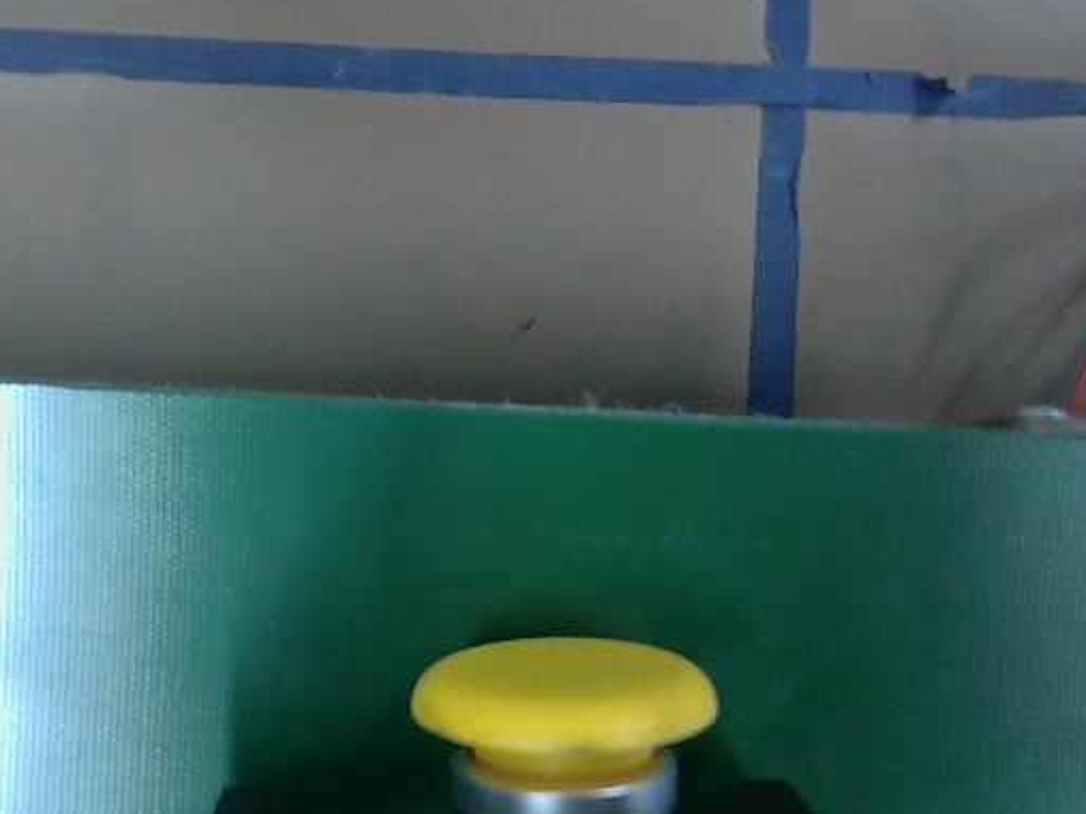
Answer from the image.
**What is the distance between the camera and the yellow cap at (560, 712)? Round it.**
around 0.12 m

